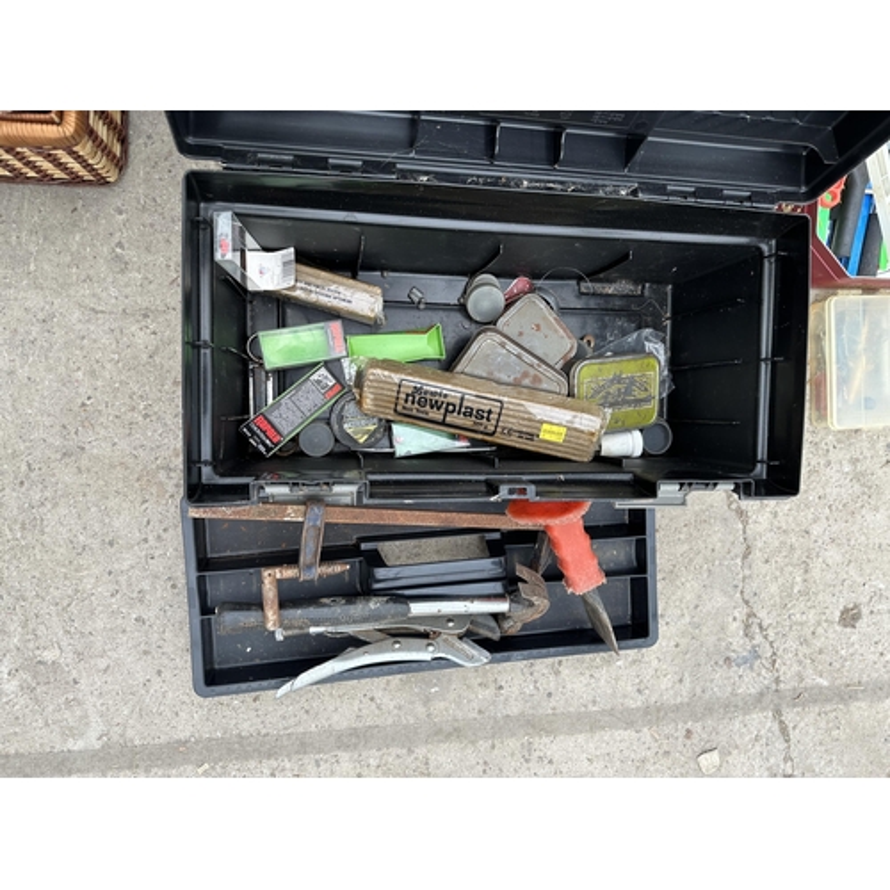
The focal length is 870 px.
From where the picture was taken, the green plastic item at (399,346) is about 84.0 centimetres away.
In camera coordinates, the red handled tool at (570,554) has a depth of 80.7 centimetres.
The camera is separated from the metal tin at (508,364) by 83.9 centimetres.
From the viewpoint of this photo, the small cardboard packet at (481,410) is 78.2 centimetres away.
Relative to the camera, the rusty metal tool at (360,515) sits at a depth of 79.6 centimetres.
